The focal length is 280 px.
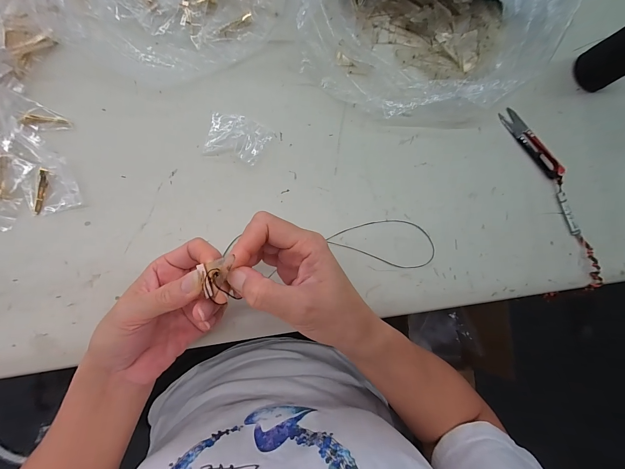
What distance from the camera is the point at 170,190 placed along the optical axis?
11.31 inches

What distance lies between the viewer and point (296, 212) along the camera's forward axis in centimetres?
30.1

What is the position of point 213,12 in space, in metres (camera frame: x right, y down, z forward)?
(-0.108, -0.245, 0.304)

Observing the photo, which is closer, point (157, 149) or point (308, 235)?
point (308, 235)

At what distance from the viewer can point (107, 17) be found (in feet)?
0.953

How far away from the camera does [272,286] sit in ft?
0.587

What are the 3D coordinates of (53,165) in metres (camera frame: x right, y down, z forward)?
(-0.249, -0.066, 0.265)

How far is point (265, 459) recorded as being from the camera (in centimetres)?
22.2

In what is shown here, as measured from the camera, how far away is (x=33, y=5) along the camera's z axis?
27.2cm

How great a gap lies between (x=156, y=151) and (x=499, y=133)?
402 millimetres

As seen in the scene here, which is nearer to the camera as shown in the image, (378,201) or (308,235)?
(308,235)

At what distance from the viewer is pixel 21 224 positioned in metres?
0.265

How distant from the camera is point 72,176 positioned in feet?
0.880

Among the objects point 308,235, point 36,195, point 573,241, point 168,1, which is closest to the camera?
point 308,235

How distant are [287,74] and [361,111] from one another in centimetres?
9.5

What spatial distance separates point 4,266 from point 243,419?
0.878 ft

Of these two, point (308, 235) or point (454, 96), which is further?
point (454, 96)

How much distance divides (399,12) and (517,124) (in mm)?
203

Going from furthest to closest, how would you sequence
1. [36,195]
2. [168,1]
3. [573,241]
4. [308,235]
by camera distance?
[573,241], [168,1], [36,195], [308,235]

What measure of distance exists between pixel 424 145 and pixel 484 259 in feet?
0.501

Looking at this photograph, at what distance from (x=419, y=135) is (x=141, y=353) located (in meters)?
0.358

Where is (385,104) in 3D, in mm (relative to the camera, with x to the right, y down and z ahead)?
(82, -146, 311)

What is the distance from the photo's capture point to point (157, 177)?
0.286 meters
